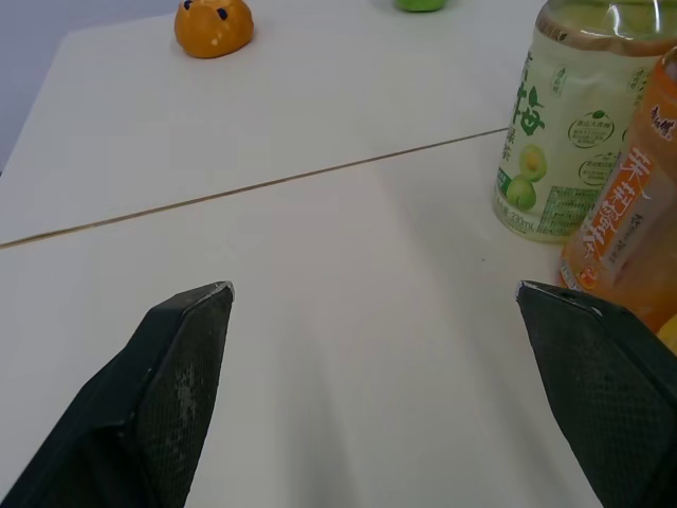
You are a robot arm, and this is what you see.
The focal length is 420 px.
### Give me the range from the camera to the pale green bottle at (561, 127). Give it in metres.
0.191 metres

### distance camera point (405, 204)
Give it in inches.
10.8 inches

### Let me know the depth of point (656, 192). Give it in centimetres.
14.6 centimetres

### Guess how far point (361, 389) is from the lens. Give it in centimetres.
19.4 centimetres

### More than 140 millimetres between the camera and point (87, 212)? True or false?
True

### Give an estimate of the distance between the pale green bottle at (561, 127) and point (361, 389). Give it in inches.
6.0 inches

